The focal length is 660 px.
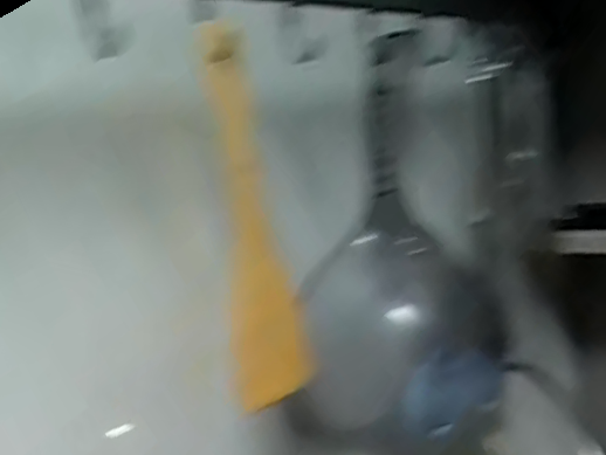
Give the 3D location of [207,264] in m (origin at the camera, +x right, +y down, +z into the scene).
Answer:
(-0.053, 0.021, 0.367)

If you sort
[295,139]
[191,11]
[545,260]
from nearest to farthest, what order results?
[191,11] < [295,139] < [545,260]

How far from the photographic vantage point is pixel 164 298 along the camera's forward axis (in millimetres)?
374

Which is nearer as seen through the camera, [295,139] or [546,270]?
[295,139]

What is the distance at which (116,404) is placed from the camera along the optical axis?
0.38 meters

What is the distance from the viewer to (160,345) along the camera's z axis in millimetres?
380

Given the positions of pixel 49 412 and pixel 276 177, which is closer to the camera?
pixel 49 412

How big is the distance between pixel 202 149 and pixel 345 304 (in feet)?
0.52

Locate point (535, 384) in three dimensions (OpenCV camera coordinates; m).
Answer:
(0.187, 0.126, 0.529)

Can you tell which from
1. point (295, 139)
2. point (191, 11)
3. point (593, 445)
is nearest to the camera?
point (191, 11)

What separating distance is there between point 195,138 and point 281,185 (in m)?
0.11

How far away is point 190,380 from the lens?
0.39 m

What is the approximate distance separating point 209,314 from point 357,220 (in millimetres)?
124

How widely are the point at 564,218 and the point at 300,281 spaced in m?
0.28

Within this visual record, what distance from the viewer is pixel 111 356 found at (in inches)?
14.73

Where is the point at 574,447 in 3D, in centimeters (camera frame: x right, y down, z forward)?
(21.3, 17.2, 51.5)

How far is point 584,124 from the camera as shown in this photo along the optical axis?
0.65m

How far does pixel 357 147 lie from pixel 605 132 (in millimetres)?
317

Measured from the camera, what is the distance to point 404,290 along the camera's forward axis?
441mm

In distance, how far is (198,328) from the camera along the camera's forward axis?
0.38 meters

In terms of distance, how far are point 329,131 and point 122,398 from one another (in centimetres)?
20.9

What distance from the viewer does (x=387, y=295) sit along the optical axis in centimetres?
44.4

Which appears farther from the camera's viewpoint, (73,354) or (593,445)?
(593,445)
